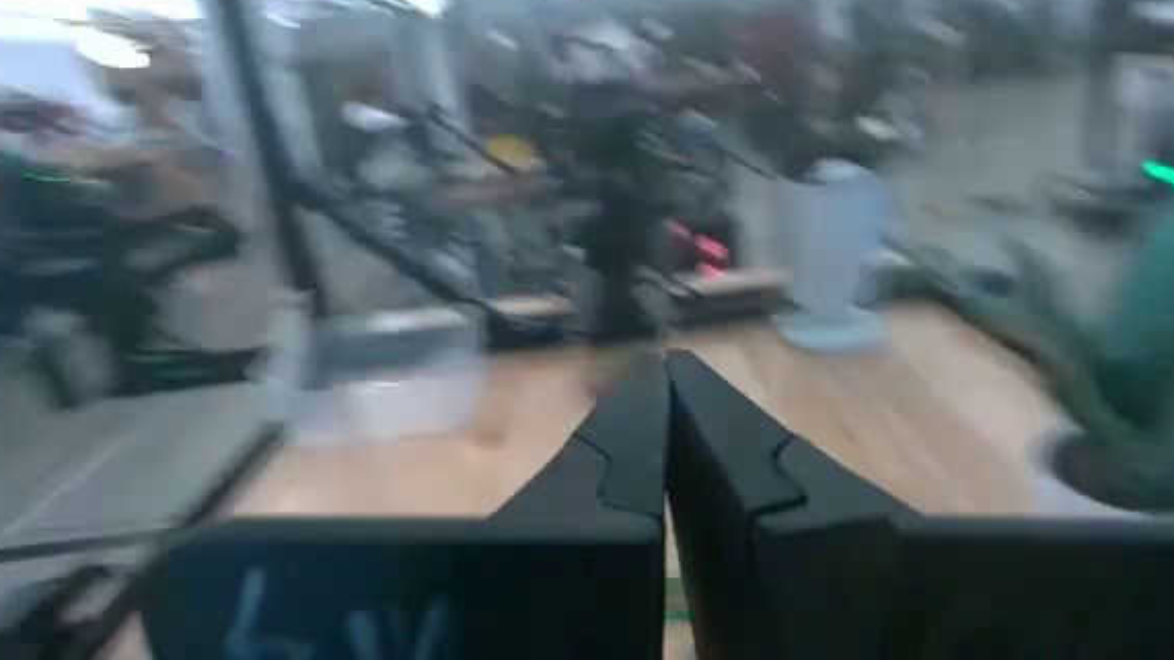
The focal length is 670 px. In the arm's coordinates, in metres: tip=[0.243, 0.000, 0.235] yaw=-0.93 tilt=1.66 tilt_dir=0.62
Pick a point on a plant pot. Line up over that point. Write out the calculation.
Plant pot: at (1086, 486)
Where the gripper would land: below the picture
Offset right in the picture ≈ 0.223 m
Offset up in the picture ≈ 0.197 m
Picture right, in the arm's axes = (cos(yaw), sin(yaw)) = (cos(-0.93), sin(-0.93)) = (0.598, -0.802)
Picture up, in the arm's axes = (-sin(yaw), cos(yaw)) = (0.802, 0.598)
Move = offset right × picture right + offset up × picture up = 0.223 × (0.598, -0.802) + 0.197 × (0.802, 0.598) = (0.291, -0.061) m
New position = tip + move = (0.243, 0.000) + (0.291, -0.061) = (0.534, -0.061) m
Length of the move = √(0.291² + (-0.061)²) = 0.297 m
Lined up already (within 0.02 m)? 0.297 ≥ 0.02, so no
